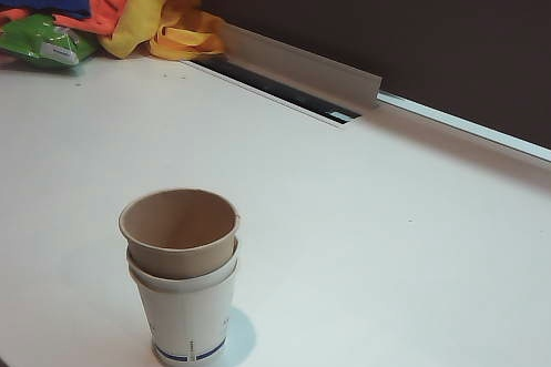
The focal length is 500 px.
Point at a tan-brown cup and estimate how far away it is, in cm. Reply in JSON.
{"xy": [179, 232], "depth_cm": 37.2}
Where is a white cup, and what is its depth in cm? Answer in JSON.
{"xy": [186, 309], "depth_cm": 33.7}
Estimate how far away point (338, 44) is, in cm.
87.2
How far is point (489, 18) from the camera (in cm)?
71.0
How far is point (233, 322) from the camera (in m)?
0.43
